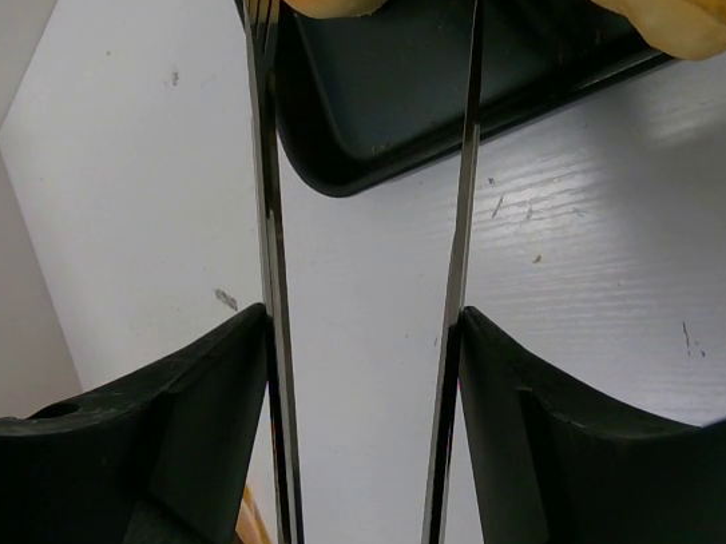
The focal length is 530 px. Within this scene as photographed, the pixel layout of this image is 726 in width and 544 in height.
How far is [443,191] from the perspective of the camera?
0.765ft

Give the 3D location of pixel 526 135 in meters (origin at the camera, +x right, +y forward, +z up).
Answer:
(0.063, 0.198, 0.053)

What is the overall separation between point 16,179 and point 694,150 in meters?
0.869

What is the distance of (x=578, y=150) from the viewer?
185 mm

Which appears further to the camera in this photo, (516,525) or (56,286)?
(56,286)

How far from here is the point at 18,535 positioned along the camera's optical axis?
5.6cm

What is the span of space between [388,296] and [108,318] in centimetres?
47.8

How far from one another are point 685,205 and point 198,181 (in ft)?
1.055

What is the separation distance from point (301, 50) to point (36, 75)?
1.550 ft

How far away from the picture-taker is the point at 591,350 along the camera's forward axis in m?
0.203

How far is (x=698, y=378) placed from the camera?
17.7cm

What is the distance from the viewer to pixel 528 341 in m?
0.223

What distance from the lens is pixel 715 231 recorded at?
16.1cm

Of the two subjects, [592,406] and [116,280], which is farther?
[116,280]

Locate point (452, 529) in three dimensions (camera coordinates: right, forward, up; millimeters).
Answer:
(50, 294, -143)

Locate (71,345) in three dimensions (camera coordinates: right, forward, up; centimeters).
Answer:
(-43.6, 80.3, -11.0)

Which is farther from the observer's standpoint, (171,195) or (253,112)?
(171,195)

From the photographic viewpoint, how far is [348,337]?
0.312m

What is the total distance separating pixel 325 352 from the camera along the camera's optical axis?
33.3 centimetres

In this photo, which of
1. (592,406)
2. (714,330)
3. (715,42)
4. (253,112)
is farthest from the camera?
(253,112)

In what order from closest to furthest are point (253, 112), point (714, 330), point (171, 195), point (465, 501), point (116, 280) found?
point (714, 330) → point (465, 501) → point (253, 112) → point (171, 195) → point (116, 280)

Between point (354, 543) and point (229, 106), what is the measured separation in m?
0.308

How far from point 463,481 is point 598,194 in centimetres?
16.9
